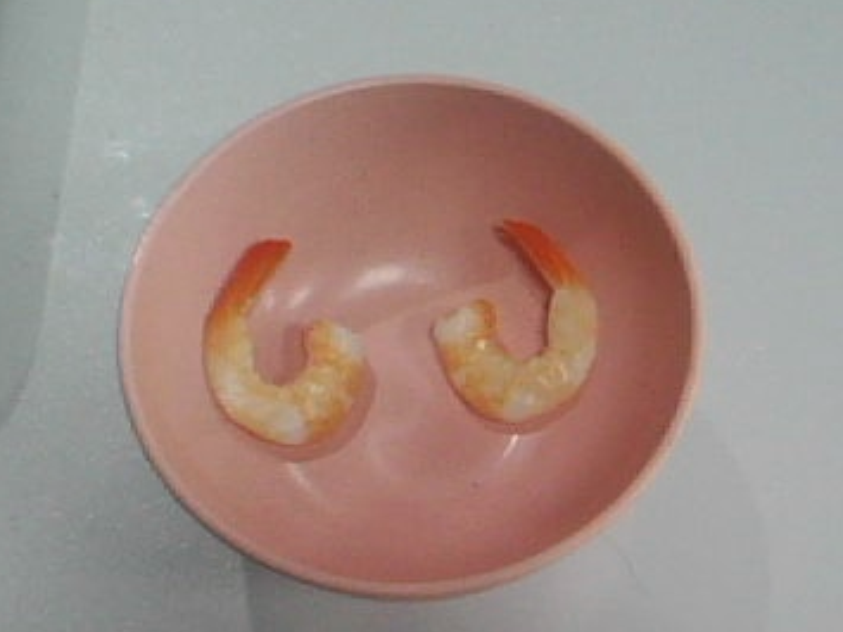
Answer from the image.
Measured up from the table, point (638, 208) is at 5.3 cm.
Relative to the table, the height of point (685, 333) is 5.3 cm.
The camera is 29.9 cm above the table.
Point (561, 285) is 2.2 cm above the table.
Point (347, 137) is 5.0 cm above the table.
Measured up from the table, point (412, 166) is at 3.8 cm.
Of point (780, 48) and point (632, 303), point (632, 303) is higher.
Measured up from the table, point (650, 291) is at 4.3 cm.
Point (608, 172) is 5.3 cm above the table.
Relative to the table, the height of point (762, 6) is 0.0 cm.
